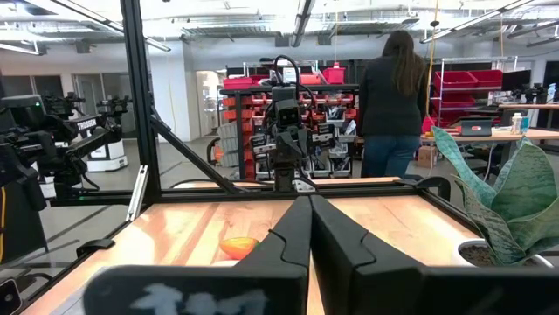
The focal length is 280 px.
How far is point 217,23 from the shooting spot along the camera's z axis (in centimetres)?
454.5

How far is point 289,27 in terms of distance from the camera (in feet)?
15.12

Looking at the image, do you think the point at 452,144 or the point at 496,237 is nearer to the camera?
the point at 496,237

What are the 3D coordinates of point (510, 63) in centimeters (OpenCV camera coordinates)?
(362.9, -149.8, 444.1)

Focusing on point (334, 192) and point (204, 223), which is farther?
point (334, 192)

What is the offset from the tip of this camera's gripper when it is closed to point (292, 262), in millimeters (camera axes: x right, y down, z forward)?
(-8, 3, -51)

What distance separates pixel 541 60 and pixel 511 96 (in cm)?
190.2

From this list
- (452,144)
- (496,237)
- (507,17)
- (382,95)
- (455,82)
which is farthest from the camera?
(507,17)

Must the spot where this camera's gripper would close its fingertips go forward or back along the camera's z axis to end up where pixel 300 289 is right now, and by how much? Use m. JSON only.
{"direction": "back", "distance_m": 0.073}

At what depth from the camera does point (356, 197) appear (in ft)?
2.34

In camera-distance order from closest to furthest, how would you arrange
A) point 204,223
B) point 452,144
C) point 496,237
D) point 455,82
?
point 496,237
point 452,144
point 204,223
point 455,82

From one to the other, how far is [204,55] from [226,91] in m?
2.67

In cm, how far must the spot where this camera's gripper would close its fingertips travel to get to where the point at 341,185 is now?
67.3

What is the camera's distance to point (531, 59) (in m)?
4.40

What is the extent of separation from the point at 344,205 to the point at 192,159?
393 mm

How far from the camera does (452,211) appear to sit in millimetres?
585

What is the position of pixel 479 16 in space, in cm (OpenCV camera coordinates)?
(305.0, -218.5, 432.5)

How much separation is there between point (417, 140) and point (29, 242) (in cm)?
273.0

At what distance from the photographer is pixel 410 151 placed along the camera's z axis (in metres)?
1.68

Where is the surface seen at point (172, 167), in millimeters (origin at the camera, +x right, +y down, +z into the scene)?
(-1330, 113, 3474)

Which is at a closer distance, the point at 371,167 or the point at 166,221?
the point at 166,221

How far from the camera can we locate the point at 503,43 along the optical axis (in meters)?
4.42

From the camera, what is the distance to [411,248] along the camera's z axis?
0.47 metres

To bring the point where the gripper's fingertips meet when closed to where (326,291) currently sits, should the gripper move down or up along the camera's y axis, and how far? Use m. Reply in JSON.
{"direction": "down", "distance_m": 0.019}

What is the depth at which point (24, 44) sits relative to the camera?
4.51 m

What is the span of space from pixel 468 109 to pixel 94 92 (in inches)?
214.57

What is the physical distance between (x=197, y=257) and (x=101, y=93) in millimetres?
5226
